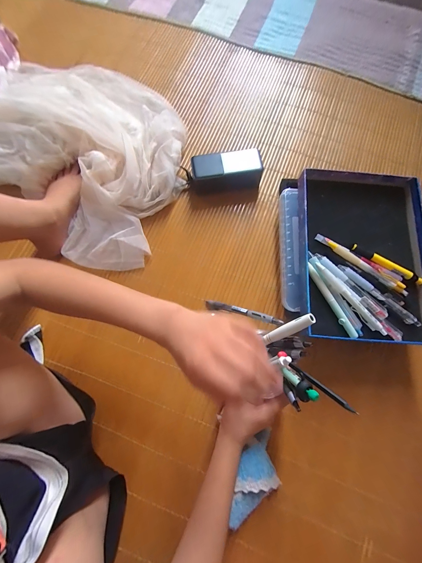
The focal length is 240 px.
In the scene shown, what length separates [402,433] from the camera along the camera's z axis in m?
0.349

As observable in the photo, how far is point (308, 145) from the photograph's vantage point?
49.0cm

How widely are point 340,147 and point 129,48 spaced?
591 mm

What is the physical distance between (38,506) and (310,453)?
13.34 inches

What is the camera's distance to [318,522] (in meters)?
0.327

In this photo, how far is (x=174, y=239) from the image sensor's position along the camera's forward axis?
0.454 meters

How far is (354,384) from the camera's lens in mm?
374

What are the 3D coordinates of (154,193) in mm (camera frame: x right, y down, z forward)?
(-102, -160, 442)

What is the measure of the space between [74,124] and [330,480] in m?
0.708

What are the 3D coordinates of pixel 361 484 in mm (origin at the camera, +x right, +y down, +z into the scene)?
(220, 297, 340)

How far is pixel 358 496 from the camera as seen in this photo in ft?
1.098

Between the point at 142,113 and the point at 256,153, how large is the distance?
0.787ft

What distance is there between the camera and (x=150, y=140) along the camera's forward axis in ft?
1.463

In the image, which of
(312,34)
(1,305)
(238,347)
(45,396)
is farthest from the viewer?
(312,34)

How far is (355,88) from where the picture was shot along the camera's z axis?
532 mm

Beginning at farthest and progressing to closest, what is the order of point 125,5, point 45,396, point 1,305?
1. point 125,5
2. point 45,396
3. point 1,305

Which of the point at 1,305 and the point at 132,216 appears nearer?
the point at 1,305

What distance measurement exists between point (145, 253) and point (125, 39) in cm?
60.9

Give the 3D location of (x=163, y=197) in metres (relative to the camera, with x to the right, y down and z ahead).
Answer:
(-0.086, -0.153, 0.441)

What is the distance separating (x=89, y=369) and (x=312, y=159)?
57.1cm

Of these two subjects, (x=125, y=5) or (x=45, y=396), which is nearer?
(x=45, y=396)

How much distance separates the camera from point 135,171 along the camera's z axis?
16.63 inches

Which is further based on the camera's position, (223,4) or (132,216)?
(223,4)
